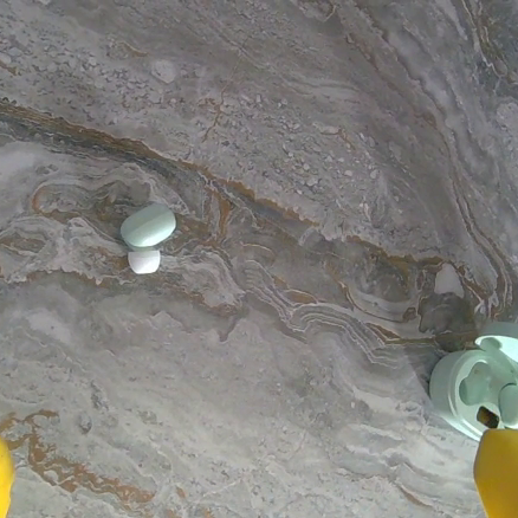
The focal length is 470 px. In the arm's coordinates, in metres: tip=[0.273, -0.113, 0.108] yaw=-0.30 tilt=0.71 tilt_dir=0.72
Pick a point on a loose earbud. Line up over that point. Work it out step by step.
Loose earbud: pixel (147, 226)
Where the gripper would land: (139, 406)
Gap right in the picture ≈ -0.002 m
Gap up in the picture ≈ 0.068 m
Picture right, in the arm's axes = (cos(yaw), sin(yaw)) = (cos(-0.30), sin(-0.30)) = (0.955, -0.296)
Picture up, in the arm's axes = (-sin(yaw), cos(yaw)) = (0.296, 0.955)
Move = gap right * picture right + gap up * picture up = -0.002 * (0.955, -0.296) + 0.068 * (0.296, 0.955) = (0.018, 0.066) m
Goal = tip + move = (0.273, -0.113) + (0.018, 0.066) = (0.291, -0.047) m
Length of the move = sqrt(0.018^2 + 0.066^2) = 0.068 m
Already lined up (within 0.02 m)? 0.068 >= 0.02, so no
